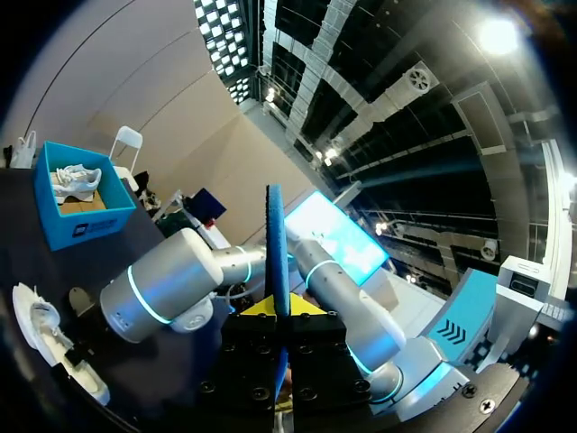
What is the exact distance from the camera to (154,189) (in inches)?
88.67

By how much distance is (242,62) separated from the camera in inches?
223.29

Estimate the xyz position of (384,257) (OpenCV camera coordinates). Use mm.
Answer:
(843, 318, 1476)

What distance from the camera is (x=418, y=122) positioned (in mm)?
3411

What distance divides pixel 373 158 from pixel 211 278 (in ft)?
22.96

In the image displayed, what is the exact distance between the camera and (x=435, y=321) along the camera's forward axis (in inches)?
57.53

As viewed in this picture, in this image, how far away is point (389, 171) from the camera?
5864mm

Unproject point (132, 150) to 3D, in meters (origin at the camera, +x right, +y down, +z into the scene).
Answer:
(-2.065, -0.942, 1.790)

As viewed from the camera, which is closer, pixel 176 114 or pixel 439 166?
pixel 176 114

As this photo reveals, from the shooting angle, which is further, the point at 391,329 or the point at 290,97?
the point at 290,97

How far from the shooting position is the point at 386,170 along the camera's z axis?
5.92m

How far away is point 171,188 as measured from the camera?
2.26 metres

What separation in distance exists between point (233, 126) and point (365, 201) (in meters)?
7.38

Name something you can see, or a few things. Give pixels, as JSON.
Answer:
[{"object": "blue shoebox", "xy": [113, 212]}, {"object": "white label", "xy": [86, 231]}, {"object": "insole", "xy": [275, 234]}]

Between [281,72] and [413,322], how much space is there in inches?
306.87

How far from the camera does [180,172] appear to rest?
226.6cm

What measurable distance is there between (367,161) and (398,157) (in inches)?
59.20
